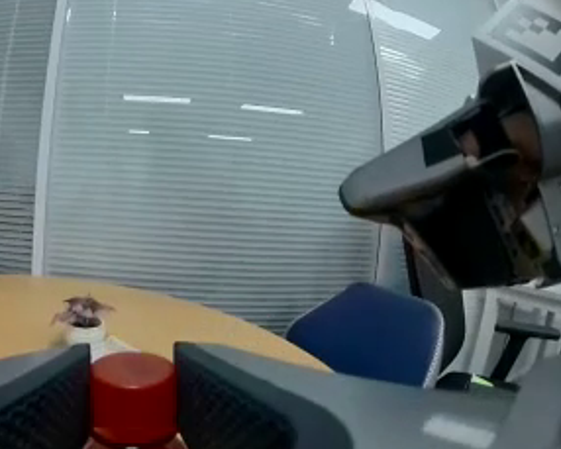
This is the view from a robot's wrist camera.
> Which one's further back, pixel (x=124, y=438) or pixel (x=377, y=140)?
pixel (x=377, y=140)
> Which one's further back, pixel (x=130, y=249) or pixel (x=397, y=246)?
pixel (x=397, y=246)
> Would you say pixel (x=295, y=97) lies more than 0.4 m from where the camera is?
yes
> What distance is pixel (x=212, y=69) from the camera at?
0.838 m
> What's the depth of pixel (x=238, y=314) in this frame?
0.916 m
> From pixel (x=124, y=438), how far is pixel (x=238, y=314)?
0.864 m
